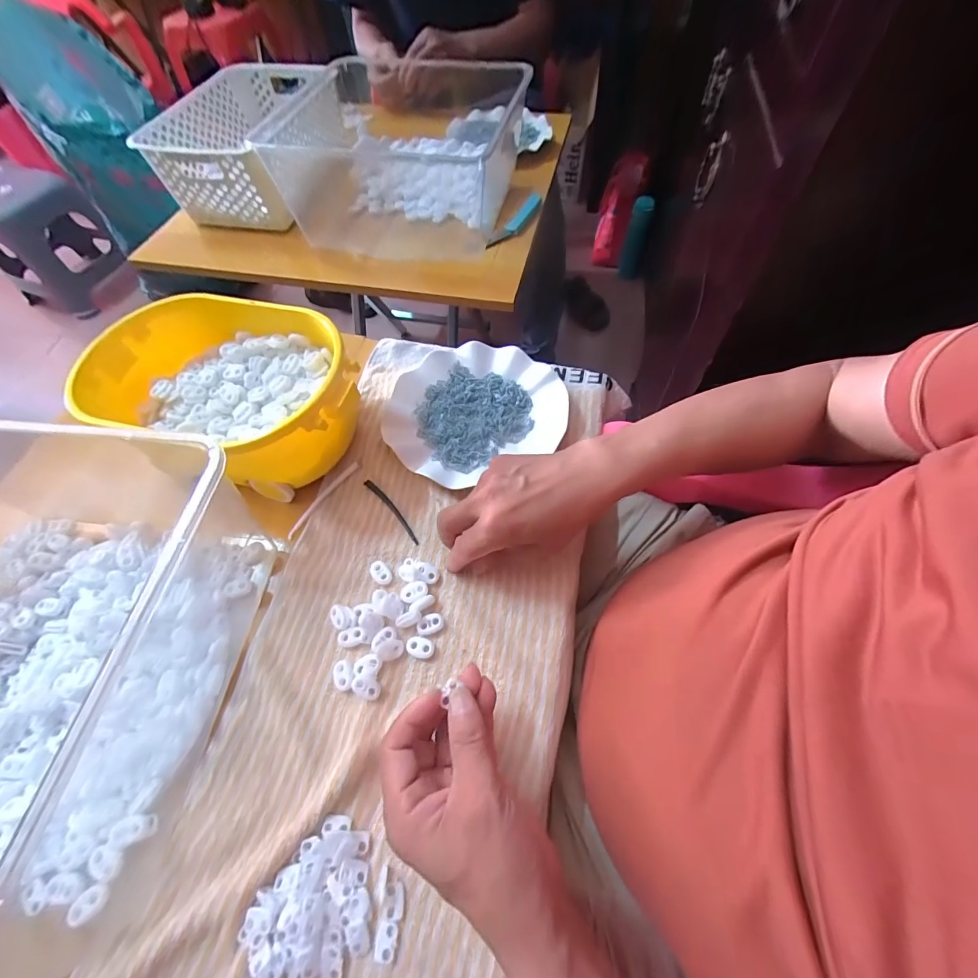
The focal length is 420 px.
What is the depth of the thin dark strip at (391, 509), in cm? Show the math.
Edge pixels: (365, 480), (419, 544)
Real size ≈ 8.0 cm
Size in pixels = sqrt((419 - 365)^2 + (544 - 480)^2) = 84 px
Distance from the camera = focal length * real size / size in pixels = 420 * 8.0 / 84 = 40.0 cm
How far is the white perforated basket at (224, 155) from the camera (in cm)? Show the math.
Edge pixels: (127, 143), (324, 70)
Real size ≈ 34.2 cm
Size in pixels = sqrt((324 - 127)^2 + (143 - 70)^2) = 210 px
Distance from the camera = focal length * real size / size in pixels = 420 * 34.2 / 210 = 68.4 cm
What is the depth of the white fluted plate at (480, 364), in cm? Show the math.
Edge pixels: (381, 415), (568, 415)
Real size ≈ 19.7 cm
Size in pixels = 568 - 381 = 187 px
Distance from the camera = focal length * real size / size in pixels = 420 * 19.7 / 187 = 44.2 cm
